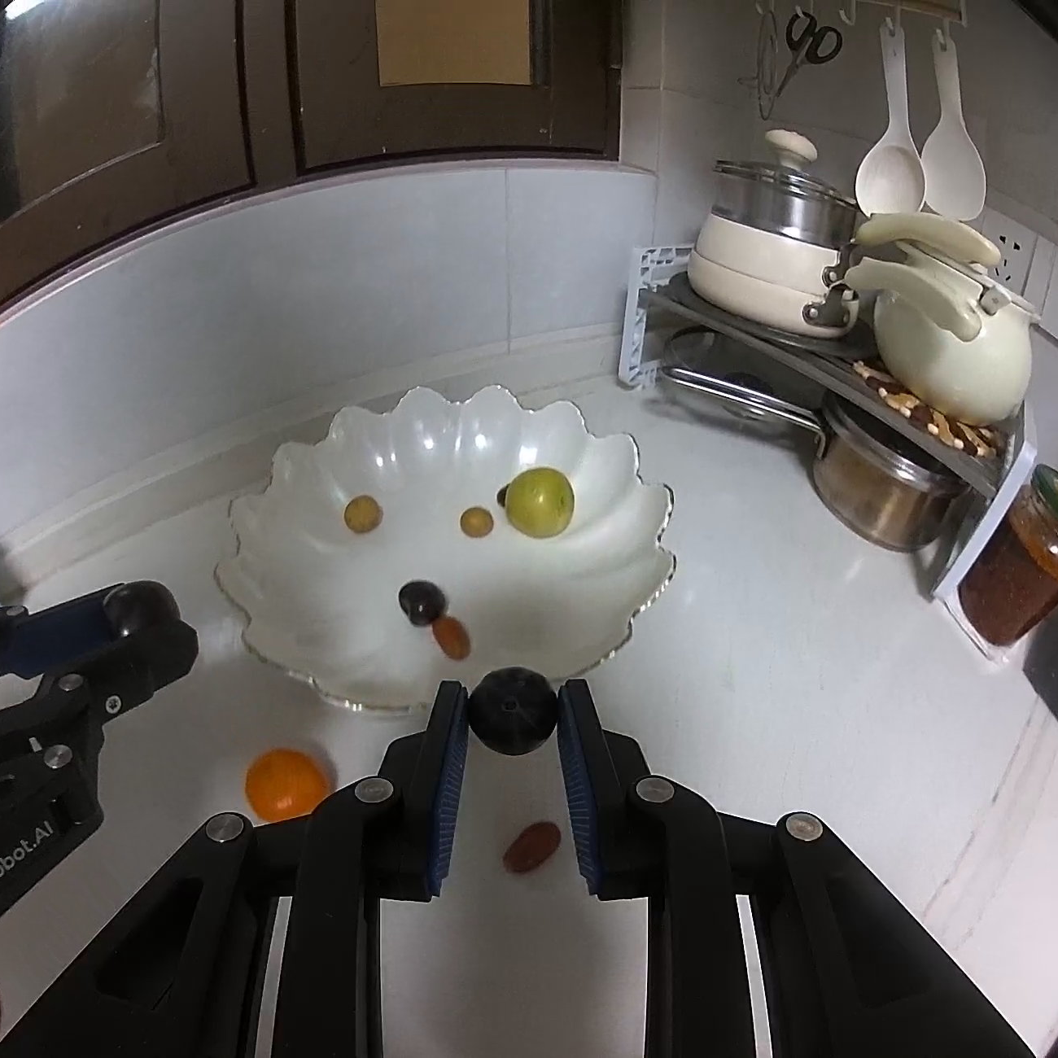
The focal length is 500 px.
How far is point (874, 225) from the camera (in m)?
0.251
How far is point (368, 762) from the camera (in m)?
0.253
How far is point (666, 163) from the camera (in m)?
0.405
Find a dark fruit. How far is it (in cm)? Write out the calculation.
Pixel: (515, 703)
Edges: (482, 741), (545, 678)
Size in pixels = sqrt((545 - 482)^2 + (741 - 678)^2) = 89 px
Real size ≈ 2.2 cm
Distance = focal length * real size / size in pixels = 500 * 2.2 / 89 = 12.4 cm
